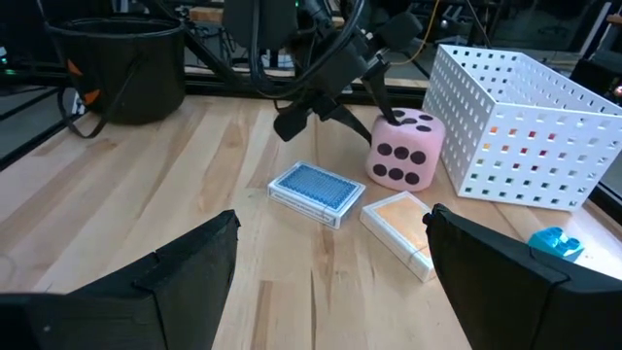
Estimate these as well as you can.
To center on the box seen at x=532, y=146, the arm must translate right.
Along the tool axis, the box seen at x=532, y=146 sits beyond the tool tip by 23.0 cm.
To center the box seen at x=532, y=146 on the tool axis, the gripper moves 22.8 cm to the right and 3.6 cm down.
